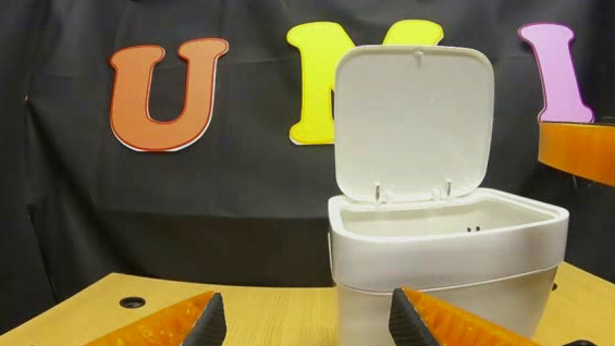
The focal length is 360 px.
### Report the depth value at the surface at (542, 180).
25.9 inches

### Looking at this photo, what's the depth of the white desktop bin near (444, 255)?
7.6 inches

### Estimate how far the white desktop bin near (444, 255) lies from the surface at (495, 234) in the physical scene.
1.4 inches

